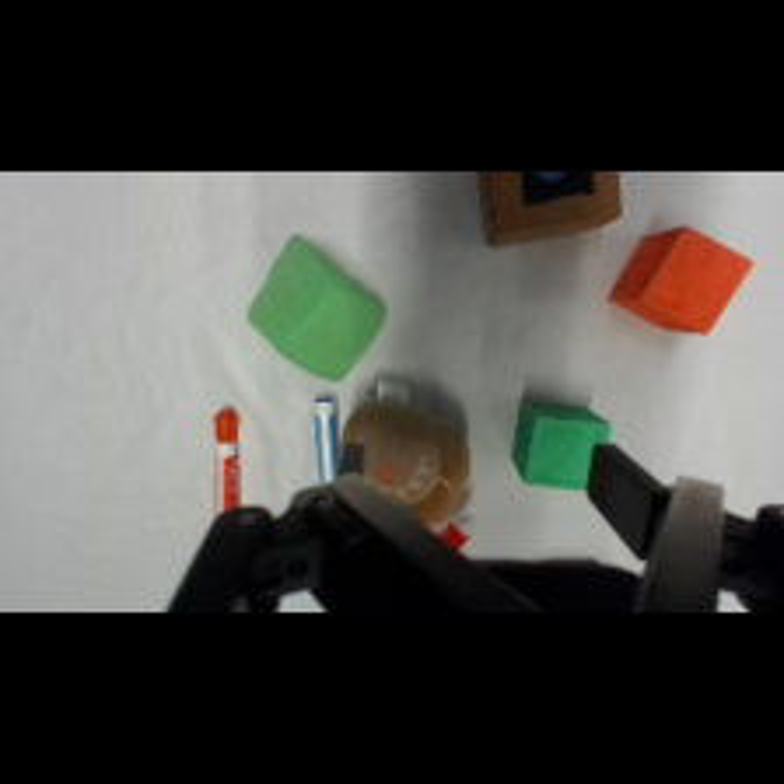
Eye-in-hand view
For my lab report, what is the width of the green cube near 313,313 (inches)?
Best guess: 3.6 in.

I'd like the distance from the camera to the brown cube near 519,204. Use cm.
Close to 29.6 cm.

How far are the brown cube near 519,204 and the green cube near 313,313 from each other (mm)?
Close to 165 mm.

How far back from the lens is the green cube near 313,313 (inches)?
Somewhere near 12.2 in.

